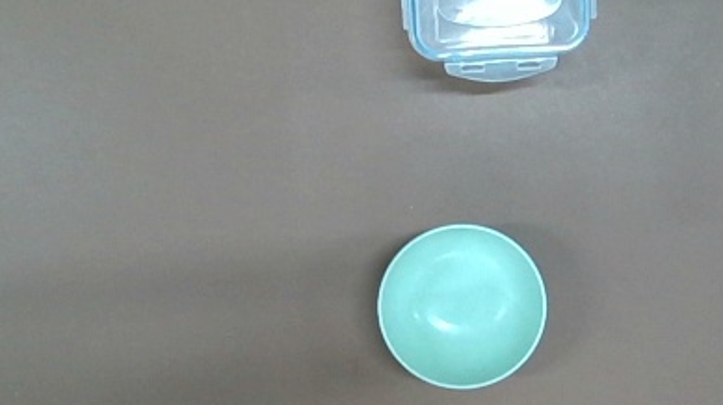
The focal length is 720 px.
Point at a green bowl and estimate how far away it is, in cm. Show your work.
Pixel: (461, 300)
Opposite edges: (403, 365), (521, 247)
Span in the image = √((521 - 403)² + (365 - 247)²) = 167 px
Real span ≈ 13.8 cm
Distance from the camera = focal length · real span / span in the image = 720 · 13.8 / 167 = 59.5 cm
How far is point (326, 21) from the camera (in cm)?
58.2
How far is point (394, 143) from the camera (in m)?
0.60
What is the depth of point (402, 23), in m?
0.58
